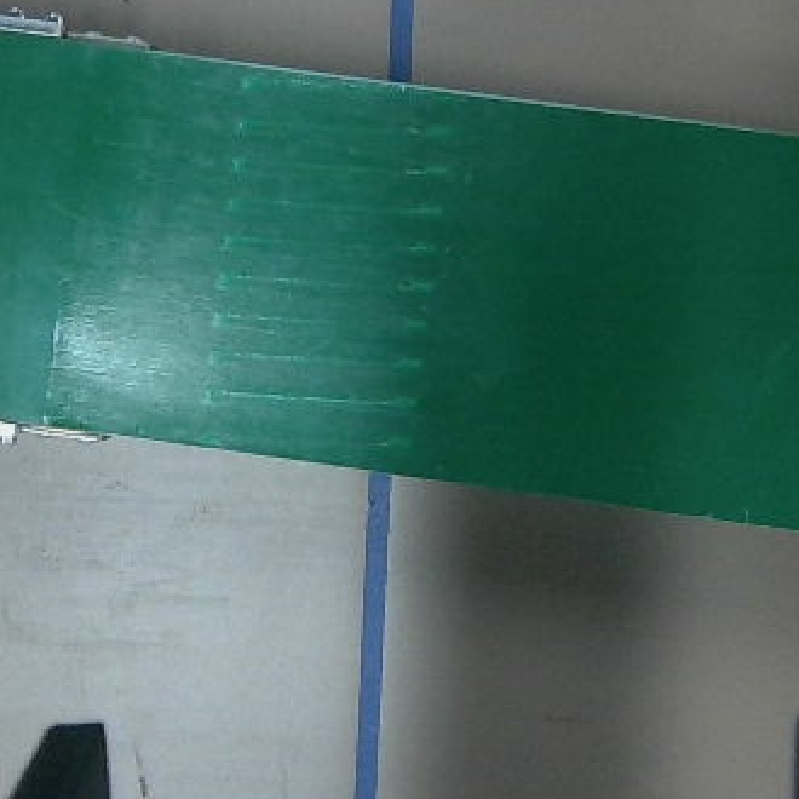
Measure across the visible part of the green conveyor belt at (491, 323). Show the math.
True size ≈ 14.7 cm
Edges: (470, 483), (521, 101)
Size in pixels = sqrt((521 - 470)^2 + (483 - 101)^2) = 385 px
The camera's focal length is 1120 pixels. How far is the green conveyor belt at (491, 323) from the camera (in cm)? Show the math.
Distance = focal length * true size / size in pixels = 1120 * 14.7 / 385 = 42.8 cm
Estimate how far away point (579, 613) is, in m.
0.506
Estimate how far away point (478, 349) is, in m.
0.430
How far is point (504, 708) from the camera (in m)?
0.509
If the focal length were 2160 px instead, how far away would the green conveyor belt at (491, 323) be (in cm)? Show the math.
Distance = focal length * true size / size in pixels = 2160 * 14.7 / 385 = 82.5 cm
